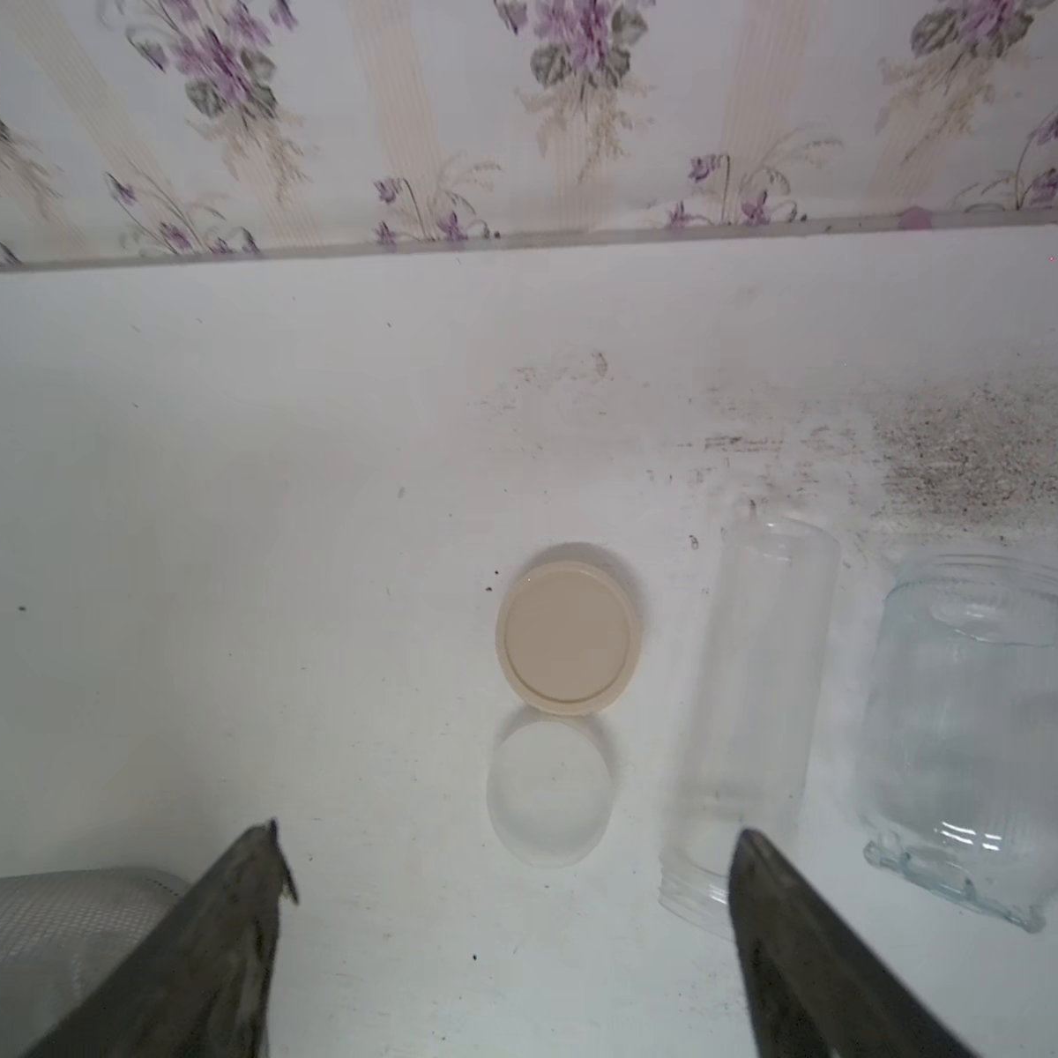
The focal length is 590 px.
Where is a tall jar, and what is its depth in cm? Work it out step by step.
Position in the image: (762, 715)
Edges: (690, 716), (811, 737)
Size in the image = √((811 − 690)² + (737 − 716)²) = 123 px
Actual size ≈ 6.2 cm
Depth = focal length × actual size / size in the image = 590 × 6.2 / 123 = 29.7 cm
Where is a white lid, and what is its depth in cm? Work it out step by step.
Position in the image: (550, 792)
Edges: (486, 782), (613, 801)
Size in the image = √((613 − 486)² + (801 − 782)²) = 128 px
Actual size ≈ 6.7 cm
Depth = focal length × actual size / size in the image = 590 × 6.7 / 128 = 30.9 cm
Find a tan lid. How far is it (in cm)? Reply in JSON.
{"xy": [568, 637], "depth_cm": 33.7}
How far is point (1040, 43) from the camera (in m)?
0.345
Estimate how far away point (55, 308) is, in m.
0.490
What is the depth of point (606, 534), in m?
0.363
